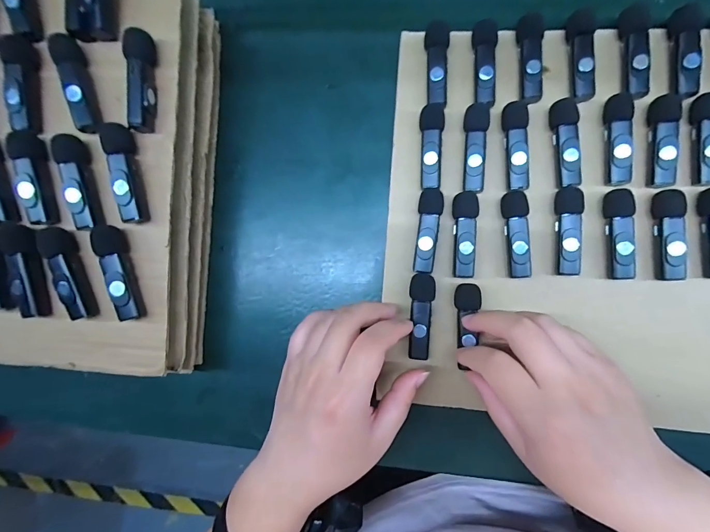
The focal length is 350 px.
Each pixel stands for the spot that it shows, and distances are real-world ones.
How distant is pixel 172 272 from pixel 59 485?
4.280 feet

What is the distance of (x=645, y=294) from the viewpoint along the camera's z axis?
26.3 cm

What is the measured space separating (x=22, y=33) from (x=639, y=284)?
471 millimetres

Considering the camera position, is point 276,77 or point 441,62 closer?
point 441,62

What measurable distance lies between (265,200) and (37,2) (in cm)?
20.5

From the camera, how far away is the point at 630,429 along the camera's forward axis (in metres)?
0.201

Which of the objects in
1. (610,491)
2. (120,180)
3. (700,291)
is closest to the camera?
(610,491)

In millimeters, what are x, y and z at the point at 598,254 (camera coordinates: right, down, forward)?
(184, -8, 267)

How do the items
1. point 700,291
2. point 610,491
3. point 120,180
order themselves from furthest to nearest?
1. point 700,291
2. point 120,180
3. point 610,491

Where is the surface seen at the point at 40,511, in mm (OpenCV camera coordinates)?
(-954, 745, 1071)

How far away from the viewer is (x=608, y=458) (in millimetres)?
195

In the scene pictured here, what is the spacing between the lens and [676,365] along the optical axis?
0.262m

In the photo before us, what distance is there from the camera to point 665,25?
0.264 meters

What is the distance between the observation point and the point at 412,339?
269 mm

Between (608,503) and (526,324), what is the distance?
105 mm

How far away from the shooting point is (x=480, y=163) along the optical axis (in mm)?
265

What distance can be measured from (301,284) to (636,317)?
258 millimetres

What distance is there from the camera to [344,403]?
0.677 ft

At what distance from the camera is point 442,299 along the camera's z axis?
0.280 metres

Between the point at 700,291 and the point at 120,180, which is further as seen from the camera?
the point at 700,291

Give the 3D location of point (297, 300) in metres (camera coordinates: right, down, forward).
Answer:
(-0.049, 0.029, 0.298)

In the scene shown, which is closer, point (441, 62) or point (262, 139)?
point (441, 62)

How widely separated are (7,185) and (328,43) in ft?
0.867
